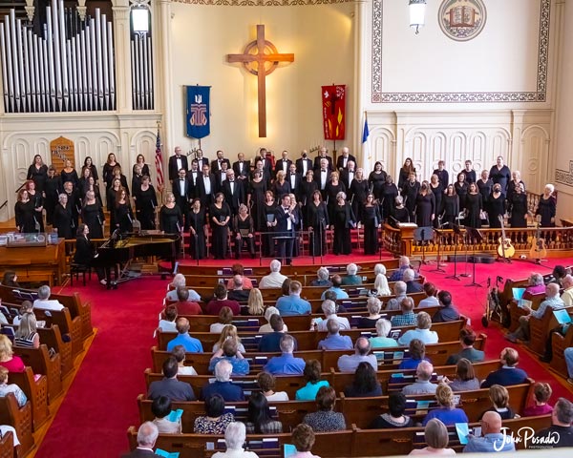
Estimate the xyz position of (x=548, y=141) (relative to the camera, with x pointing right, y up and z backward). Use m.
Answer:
(6.12, 2.04, -16.72)

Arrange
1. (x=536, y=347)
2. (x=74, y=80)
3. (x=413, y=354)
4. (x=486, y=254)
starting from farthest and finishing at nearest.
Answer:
1. (x=74, y=80)
2. (x=486, y=254)
3. (x=536, y=347)
4. (x=413, y=354)

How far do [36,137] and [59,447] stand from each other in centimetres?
1083

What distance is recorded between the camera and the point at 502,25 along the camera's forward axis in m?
16.4

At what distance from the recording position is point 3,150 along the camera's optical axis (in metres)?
15.9

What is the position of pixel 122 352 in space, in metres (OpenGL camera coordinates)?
(-2.07, -1.56, -9.05)

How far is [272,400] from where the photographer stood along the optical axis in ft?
18.5

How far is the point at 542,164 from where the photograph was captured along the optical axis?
55.2 feet

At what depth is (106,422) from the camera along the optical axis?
23.2ft

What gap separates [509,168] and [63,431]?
1273 cm

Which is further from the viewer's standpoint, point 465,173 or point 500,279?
point 465,173

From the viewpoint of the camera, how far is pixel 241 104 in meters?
17.5

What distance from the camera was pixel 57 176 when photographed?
14.8 metres

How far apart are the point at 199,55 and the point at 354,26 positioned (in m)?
3.73

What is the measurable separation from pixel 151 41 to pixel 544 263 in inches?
377

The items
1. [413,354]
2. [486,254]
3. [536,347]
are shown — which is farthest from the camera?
[486,254]

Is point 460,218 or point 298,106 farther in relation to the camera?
point 298,106

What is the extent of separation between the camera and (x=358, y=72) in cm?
1623

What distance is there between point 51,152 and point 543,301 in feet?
37.8

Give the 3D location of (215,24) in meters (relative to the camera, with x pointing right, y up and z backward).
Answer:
(-1.69, 4.87, -17.03)

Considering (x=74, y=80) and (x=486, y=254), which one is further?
(x=74, y=80)

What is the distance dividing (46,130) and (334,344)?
36.8 feet

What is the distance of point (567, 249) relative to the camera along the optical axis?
13.8 m
